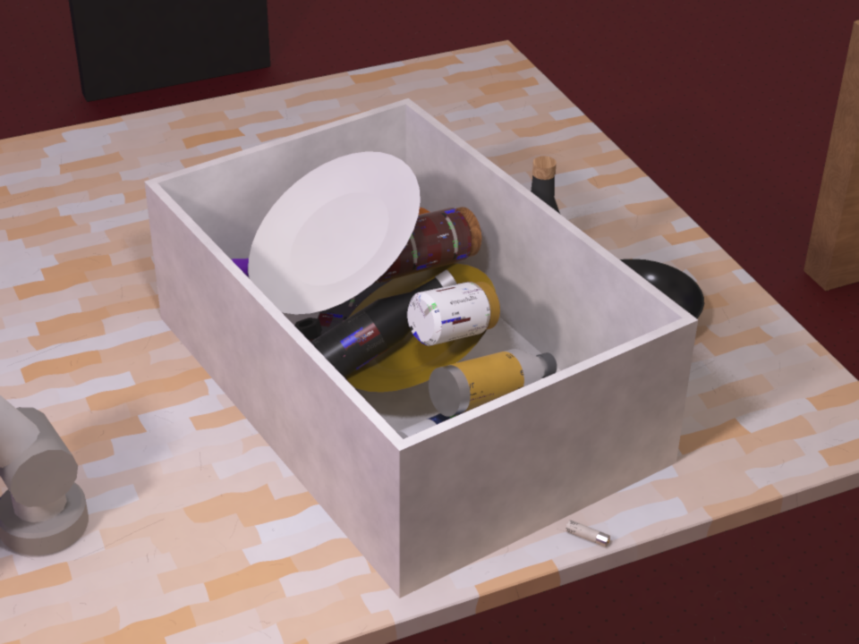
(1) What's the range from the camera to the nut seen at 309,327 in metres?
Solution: It's about 1.97 m away.
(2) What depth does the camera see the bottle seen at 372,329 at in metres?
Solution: 1.85 m, roughly.
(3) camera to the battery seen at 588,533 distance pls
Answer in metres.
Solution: 1.72 m from the camera.
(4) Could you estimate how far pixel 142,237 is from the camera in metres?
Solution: I'd estimate 2.20 m.
